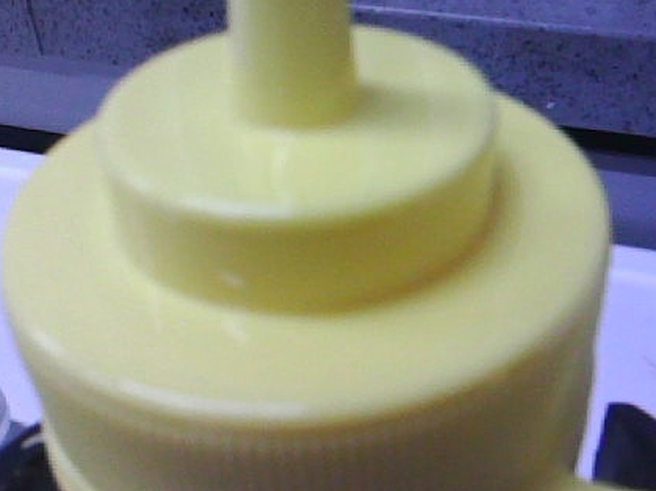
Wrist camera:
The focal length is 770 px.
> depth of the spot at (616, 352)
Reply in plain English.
0.287 m or so.
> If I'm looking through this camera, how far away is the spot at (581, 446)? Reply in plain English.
I'd estimate 0.090 m.
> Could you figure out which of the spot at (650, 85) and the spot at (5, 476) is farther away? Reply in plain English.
It's the spot at (650, 85).
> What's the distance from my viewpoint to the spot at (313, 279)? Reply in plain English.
0.061 m or so.
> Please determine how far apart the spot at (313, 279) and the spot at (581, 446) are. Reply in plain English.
Just about 0.047 m.
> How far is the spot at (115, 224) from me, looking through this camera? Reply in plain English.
Somewhere near 0.071 m.
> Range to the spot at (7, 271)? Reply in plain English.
Depth: 0.072 m.
